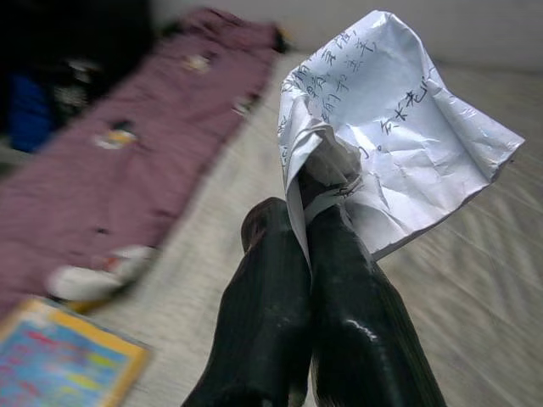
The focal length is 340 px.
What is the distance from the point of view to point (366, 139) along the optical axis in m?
0.118

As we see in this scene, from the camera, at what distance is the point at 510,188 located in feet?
2.290

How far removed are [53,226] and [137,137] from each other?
0.976 feet

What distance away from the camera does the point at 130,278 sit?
0.510 m

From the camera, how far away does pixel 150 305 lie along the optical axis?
490 mm

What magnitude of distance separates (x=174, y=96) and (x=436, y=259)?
756 millimetres

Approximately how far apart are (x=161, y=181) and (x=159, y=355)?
338mm

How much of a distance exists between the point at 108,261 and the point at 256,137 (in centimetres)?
46.1

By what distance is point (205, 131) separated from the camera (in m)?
0.815

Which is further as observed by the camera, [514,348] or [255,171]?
[255,171]

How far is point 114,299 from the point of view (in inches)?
19.59

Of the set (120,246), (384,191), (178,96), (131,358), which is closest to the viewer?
(384,191)

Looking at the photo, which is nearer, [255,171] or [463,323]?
[463,323]

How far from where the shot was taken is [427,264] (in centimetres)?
55.0

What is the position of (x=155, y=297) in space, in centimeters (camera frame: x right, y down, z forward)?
(-16.8, 14.1, 50.1)

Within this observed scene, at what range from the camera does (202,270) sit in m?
0.537

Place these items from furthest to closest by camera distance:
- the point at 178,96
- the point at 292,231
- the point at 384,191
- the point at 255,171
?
1. the point at 178,96
2. the point at 255,171
3. the point at 384,191
4. the point at 292,231

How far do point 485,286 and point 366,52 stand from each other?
528 millimetres

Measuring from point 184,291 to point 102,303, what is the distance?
0.115 m

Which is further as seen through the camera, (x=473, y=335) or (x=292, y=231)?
(x=473, y=335)

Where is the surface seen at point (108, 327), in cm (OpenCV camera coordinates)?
(-21.6, 16.9, 45.6)

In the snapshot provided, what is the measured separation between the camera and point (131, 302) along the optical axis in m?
0.495

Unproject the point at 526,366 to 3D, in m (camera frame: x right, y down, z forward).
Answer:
(0.316, 0.206, 0.430)
